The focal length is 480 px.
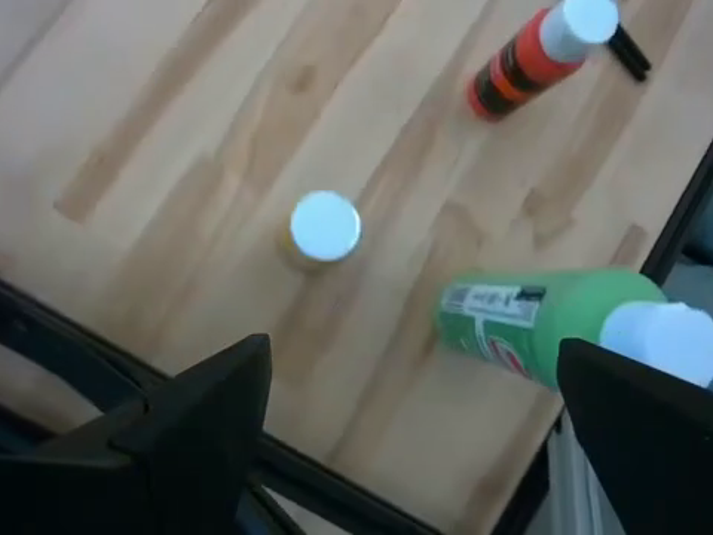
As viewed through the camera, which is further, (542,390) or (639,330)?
(542,390)

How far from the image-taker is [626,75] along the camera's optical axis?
31.8cm

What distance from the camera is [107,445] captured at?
0.061m

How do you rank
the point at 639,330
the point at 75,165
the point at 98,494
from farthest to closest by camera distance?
1. the point at 75,165
2. the point at 639,330
3. the point at 98,494

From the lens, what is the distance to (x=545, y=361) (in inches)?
7.08

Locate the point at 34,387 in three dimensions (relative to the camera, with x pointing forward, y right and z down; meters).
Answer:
(0.255, -0.168, 0.063)

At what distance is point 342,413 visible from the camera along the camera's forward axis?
0.935 ft

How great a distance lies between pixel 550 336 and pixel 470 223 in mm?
134

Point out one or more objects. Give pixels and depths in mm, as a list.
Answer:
- green bottle [547,318]: 178 mm
- upright small bottle [326,228]: 184 mm

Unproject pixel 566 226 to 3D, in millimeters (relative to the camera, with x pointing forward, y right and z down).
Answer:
(310, 138, -27)

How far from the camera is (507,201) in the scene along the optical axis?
30.3cm

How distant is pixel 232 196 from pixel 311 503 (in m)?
0.176

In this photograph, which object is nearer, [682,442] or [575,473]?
[682,442]

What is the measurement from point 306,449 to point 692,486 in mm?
240

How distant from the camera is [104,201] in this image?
26.2cm

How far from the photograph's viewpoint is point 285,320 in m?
0.279

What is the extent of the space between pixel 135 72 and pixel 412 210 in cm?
17.2

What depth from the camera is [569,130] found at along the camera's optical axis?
311mm
